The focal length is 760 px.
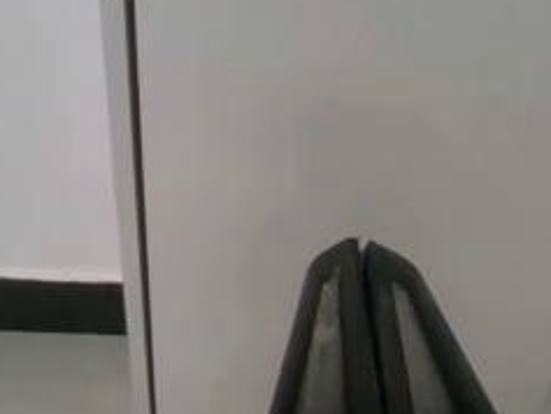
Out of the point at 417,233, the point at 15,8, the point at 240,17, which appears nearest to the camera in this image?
the point at 240,17

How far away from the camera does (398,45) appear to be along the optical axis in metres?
0.240

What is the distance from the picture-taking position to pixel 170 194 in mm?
270

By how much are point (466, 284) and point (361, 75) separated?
0.109 m

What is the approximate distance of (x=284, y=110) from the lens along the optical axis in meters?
0.252

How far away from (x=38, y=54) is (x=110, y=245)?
160 mm

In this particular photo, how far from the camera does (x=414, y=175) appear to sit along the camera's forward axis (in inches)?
10.72

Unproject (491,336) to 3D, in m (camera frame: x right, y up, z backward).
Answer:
(0.096, -0.057, -0.332)

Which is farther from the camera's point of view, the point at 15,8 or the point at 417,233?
the point at 15,8

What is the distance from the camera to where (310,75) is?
24.4 cm

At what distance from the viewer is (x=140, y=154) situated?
0.260 m

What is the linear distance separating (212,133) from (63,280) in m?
0.392

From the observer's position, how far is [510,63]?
246mm

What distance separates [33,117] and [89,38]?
0.073m

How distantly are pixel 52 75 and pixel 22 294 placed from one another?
19.7cm

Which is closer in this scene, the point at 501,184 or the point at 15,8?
the point at 501,184

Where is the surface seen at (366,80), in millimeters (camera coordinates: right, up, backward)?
(29, 39, -247)

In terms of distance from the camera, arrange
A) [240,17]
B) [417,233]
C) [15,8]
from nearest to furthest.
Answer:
[240,17]
[417,233]
[15,8]

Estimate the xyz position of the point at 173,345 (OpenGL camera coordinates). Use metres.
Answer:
(-0.043, -0.059, -0.322)

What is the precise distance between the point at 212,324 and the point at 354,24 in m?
0.140

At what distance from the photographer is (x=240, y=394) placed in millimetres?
350

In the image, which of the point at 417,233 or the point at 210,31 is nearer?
the point at 210,31

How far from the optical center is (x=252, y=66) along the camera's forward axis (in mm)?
241
